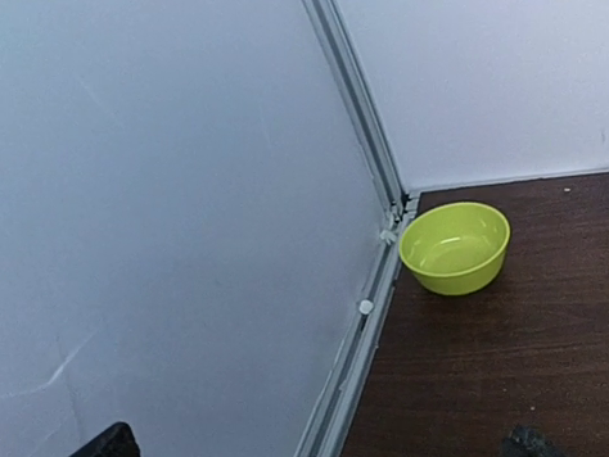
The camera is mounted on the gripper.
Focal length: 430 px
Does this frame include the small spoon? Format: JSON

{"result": false}

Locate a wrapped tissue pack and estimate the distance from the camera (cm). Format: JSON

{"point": null, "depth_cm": null}

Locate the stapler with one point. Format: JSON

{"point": null}

